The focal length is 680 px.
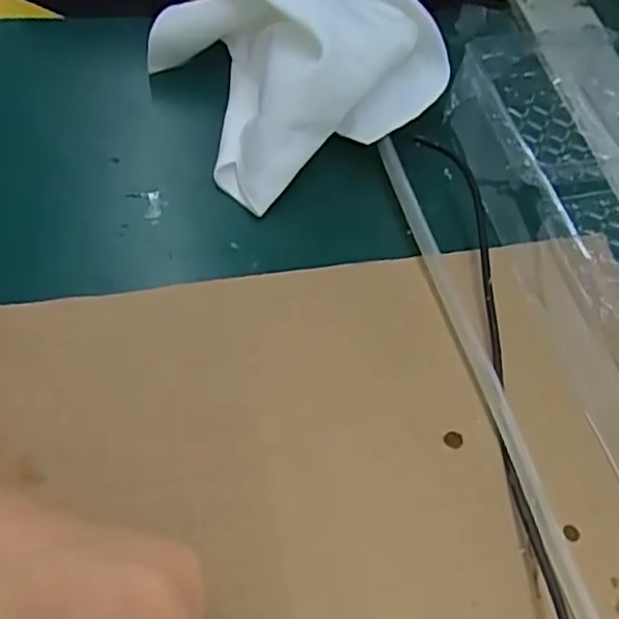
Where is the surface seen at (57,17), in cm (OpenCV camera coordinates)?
(-11.8, -13.7, 30.9)

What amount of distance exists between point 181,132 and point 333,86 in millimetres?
69

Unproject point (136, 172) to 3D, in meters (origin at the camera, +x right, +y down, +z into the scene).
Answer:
(-0.068, -0.054, 0.264)

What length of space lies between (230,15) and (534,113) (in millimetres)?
142

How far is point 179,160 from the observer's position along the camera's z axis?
0.270 m

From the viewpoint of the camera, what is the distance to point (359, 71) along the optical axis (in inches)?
10.22

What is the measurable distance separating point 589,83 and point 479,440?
19.5cm

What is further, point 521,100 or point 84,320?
point 521,100

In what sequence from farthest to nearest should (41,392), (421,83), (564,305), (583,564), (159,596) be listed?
(421,83), (564,305), (41,392), (583,564), (159,596)

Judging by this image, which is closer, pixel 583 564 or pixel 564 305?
pixel 583 564

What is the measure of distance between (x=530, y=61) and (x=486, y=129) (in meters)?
0.053

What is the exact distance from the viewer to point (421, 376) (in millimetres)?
229

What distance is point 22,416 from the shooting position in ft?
0.741

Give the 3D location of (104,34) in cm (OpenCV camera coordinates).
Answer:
(-9.6, -12.8, 31.0)

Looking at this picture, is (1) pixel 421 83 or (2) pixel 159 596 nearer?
(2) pixel 159 596

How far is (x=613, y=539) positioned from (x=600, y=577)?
0.040 ft

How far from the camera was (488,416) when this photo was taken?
22.6 centimetres

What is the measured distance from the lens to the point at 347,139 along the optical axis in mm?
275

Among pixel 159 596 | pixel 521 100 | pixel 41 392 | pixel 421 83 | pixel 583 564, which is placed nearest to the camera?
pixel 159 596

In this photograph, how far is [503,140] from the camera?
29.7cm

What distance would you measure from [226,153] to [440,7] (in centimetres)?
16.8

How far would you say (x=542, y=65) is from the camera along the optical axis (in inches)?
12.81

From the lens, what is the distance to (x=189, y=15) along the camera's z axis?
29.2 centimetres
